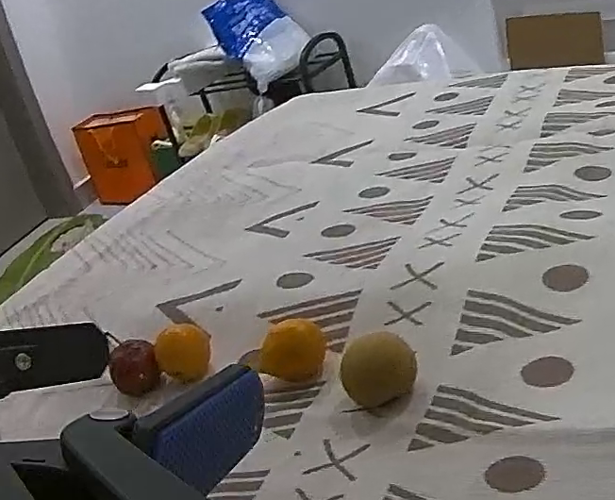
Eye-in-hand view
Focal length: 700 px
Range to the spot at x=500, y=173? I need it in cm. About 36.8 centimeters.
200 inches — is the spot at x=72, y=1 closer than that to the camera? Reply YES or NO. YES.
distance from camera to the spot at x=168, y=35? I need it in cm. About 231.0 centimeters.
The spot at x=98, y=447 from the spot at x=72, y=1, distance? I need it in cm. About 273.7 centimeters.
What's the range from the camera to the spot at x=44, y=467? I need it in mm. About 86 millimeters.
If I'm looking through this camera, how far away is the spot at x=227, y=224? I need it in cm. About 42.9 centimeters.
